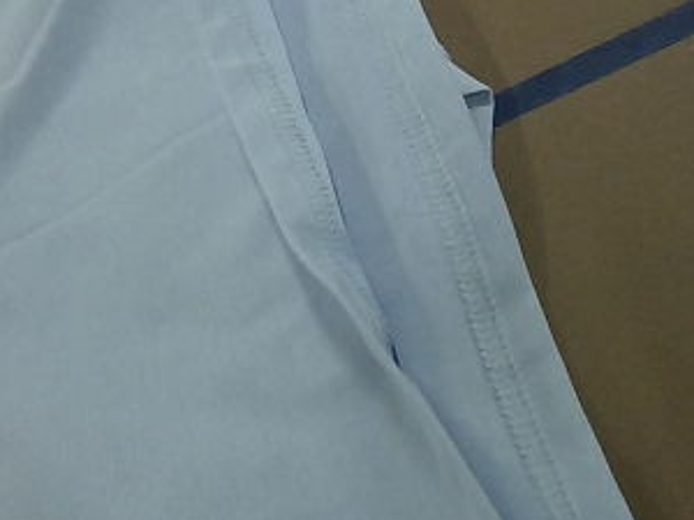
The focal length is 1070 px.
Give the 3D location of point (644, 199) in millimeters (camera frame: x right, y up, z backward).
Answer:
(77, 16, -273)

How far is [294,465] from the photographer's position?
29.8cm

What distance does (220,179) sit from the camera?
344mm

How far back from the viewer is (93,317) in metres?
0.352

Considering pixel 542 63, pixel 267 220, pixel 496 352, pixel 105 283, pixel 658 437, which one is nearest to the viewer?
pixel 658 437

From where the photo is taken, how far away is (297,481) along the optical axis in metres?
0.296

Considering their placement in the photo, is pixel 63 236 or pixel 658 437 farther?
pixel 63 236

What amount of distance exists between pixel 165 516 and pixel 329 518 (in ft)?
0.179

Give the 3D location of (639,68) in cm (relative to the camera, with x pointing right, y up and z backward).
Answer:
(7.9, 5.2, -28.4)

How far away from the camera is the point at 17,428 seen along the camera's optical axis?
353 millimetres

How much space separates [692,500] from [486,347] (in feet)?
0.209

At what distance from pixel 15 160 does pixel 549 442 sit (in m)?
0.231

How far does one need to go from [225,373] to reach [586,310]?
11.0 centimetres

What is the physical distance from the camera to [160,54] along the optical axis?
0.377 metres

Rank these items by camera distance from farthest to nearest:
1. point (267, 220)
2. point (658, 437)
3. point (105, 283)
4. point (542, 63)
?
point (105, 283) → point (267, 220) → point (542, 63) → point (658, 437)

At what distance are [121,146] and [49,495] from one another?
11.7 centimetres

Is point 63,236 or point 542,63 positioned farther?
point 63,236

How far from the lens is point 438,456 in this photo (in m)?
0.276

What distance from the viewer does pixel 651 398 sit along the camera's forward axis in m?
0.257

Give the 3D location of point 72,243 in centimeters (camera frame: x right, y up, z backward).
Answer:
(-9.3, 0.6, -36.8)

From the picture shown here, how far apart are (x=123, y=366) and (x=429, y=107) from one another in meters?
0.125

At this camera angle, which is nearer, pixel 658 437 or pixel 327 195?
pixel 658 437

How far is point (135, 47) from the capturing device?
38.5 centimetres
